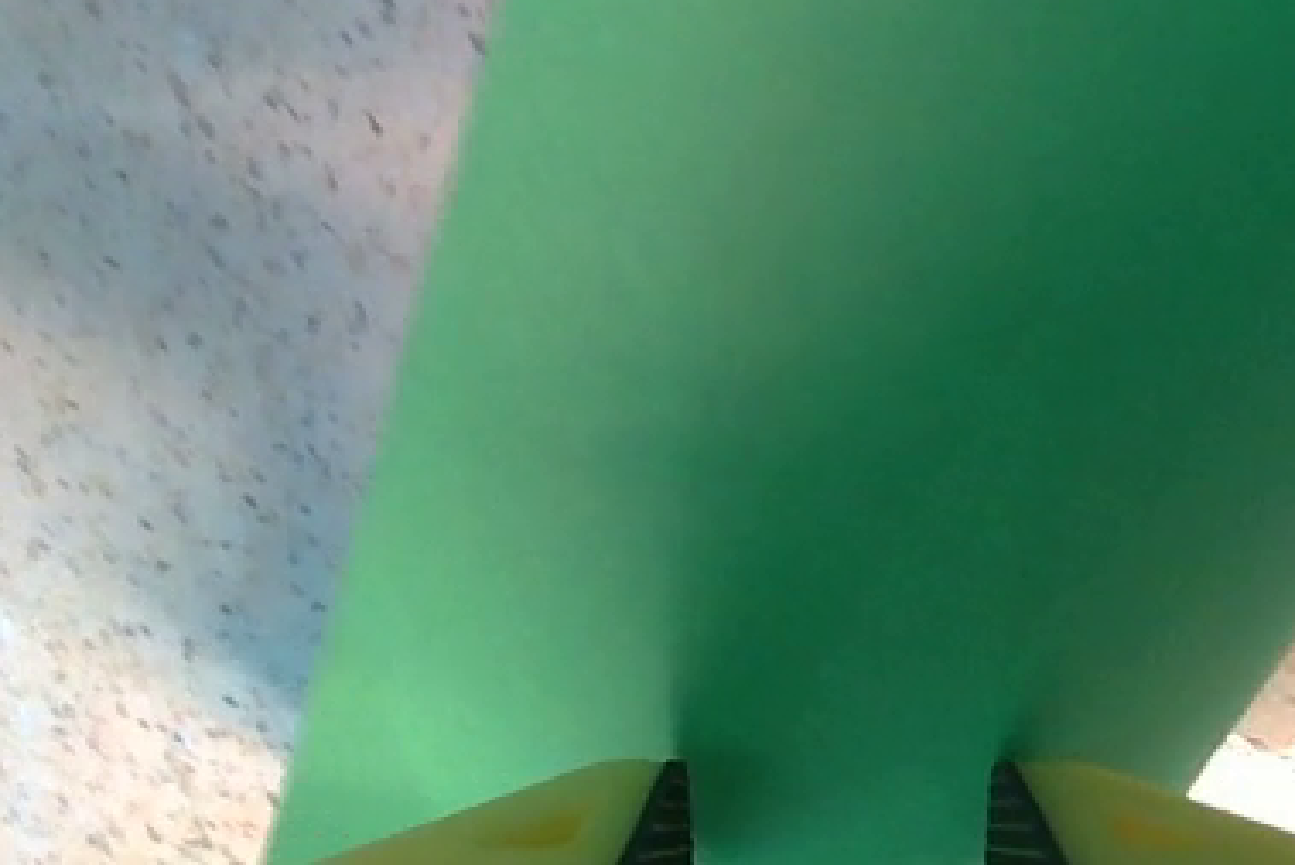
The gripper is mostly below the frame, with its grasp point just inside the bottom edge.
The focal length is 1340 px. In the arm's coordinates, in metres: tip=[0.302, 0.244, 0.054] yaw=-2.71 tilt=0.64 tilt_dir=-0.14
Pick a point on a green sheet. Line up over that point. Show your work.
Green sheet: at (1037, 138)
Spot straight below the gripper: (996, 703)
Offset right in the image ≈ 0.002 m
Offset up in the image ≈ 0.048 m
Image right, in the arm's axes = (cos(yaw), sin(yaw)) = (cos(-2.71), sin(-2.71)) = (-0.908, -0.418)
Image up, in the arm's axes = (-sin(yaw), cos(yaw)) = (0.418, -0.908)
Move = offset right × image right + offset up × image up = 0.002 × (-0.908, -0.418) + 0.048 × (0.418, -0.908) = (0.018, -0.044) m
New position = tip + move = (0.302, 0.244) + (0.018, -0.044) = (0.320, 0.200) m
Length of the move = √(0.018² + (-0.044)²) = 0.048 m
Lined up already (within 0.02 m)? 0.048 ≥ 0.02, so no
